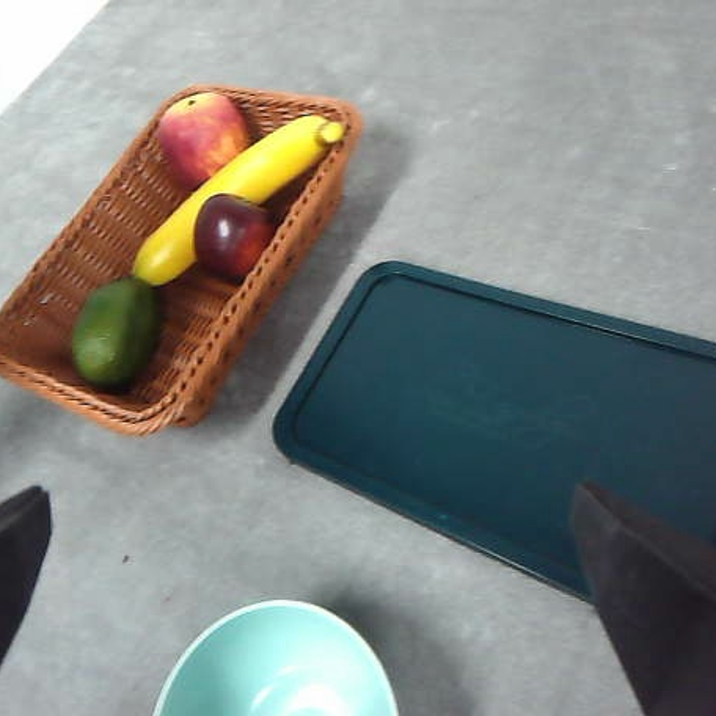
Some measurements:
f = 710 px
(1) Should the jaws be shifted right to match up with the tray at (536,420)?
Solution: yes
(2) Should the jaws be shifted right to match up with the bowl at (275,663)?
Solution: no
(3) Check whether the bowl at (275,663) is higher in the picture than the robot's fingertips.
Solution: no
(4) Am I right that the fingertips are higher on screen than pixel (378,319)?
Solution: no
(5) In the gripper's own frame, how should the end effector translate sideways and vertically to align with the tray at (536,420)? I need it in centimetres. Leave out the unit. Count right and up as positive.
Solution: 13.1, -12.2
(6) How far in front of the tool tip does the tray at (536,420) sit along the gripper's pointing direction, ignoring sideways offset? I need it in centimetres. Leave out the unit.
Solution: 26.3
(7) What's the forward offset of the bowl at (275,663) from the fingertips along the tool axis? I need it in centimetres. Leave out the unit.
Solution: 18.5
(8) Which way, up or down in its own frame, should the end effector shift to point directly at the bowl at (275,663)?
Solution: down
